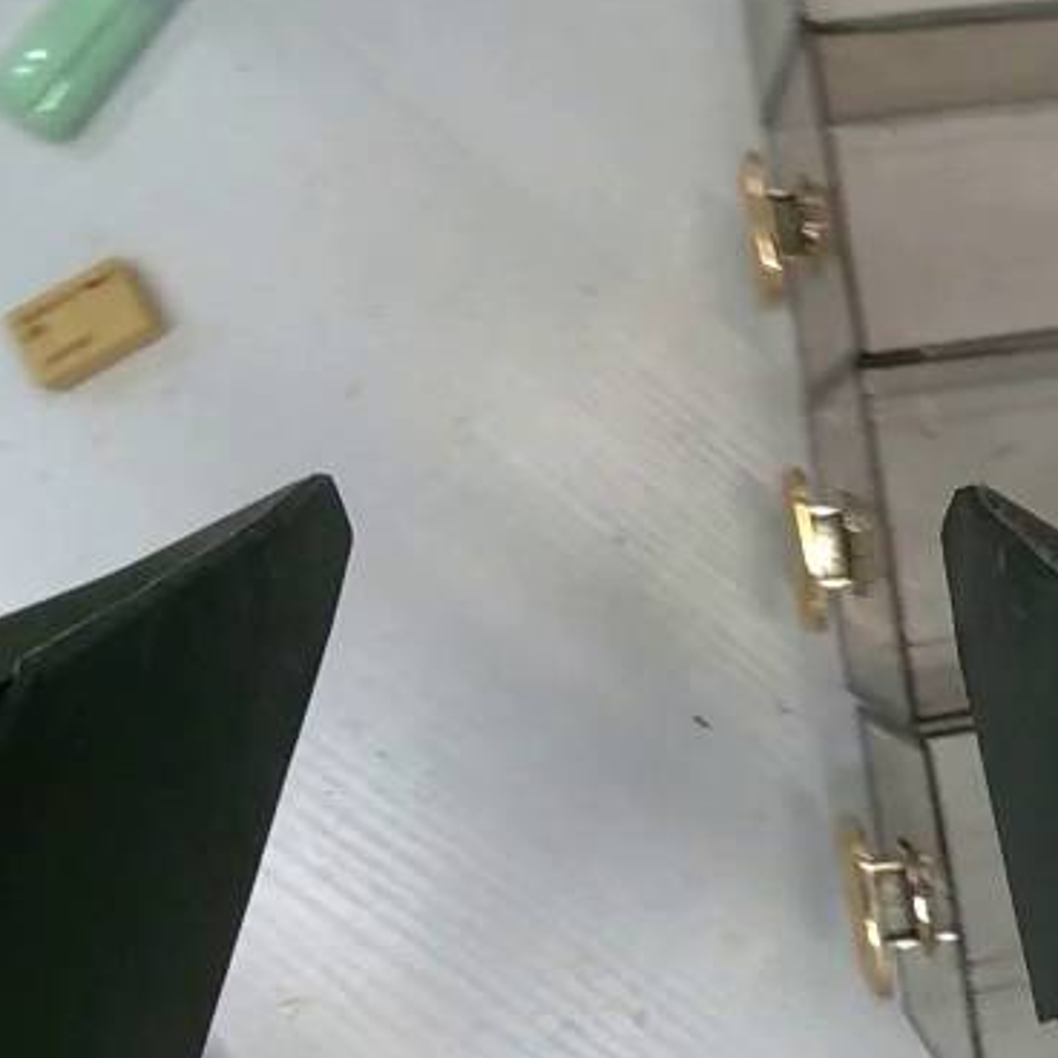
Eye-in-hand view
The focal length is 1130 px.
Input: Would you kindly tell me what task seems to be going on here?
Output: Possibly sorting or storing small objects.
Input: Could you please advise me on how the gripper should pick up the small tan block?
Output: Gently, by its opposite sides.
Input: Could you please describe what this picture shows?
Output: Two dark gripper fingers are held open above a pale surface with a small tan block, part of a glossy green object, and a clear compartmented container with gold-coloured metal fittings.
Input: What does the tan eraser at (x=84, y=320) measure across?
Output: About 2.5 cm.
